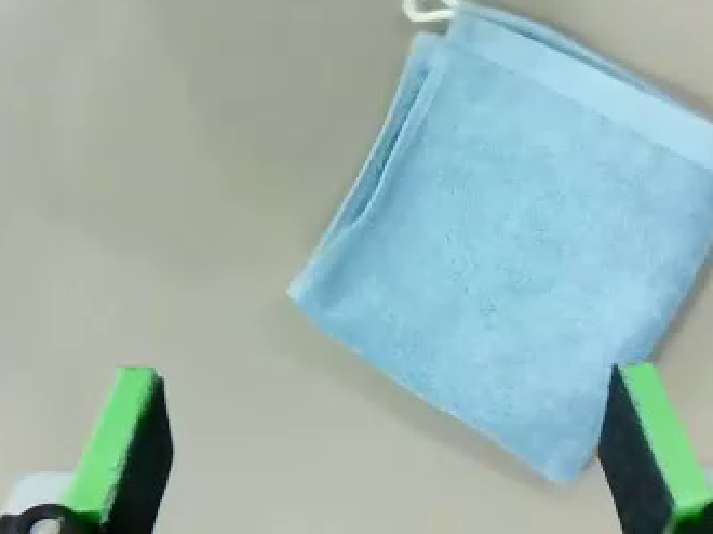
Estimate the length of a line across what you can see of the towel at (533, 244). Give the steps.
Real span ~ 17.0 cm
Endpoints: (372, 150), (669, 323)
Apparent span = sqrt((669 - 372)**2 + (323 - 150)**2) = 344 px
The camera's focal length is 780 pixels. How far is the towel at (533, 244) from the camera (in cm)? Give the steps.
Distance from the camera = focal length * real span / apparent span = 780 * 17.0 / 344 = 38.5 cm
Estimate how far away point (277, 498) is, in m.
0.413
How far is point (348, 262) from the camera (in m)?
0.380
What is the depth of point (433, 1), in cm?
42.7
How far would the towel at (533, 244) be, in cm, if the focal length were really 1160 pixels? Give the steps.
Distance from the camera = focal length * real span / apparent span = 1160 * 17.0 / 344 = 57.3 cm
